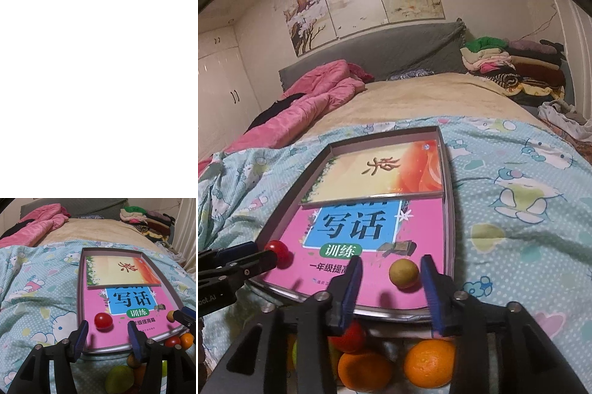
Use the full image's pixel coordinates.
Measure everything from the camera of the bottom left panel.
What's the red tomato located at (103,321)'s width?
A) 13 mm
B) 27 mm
B)
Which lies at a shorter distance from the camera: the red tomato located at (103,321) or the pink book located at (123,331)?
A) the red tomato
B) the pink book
A)
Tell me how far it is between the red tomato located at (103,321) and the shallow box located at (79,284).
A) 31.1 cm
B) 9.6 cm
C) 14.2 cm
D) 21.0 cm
B)
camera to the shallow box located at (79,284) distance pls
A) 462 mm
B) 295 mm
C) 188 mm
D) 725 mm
C)
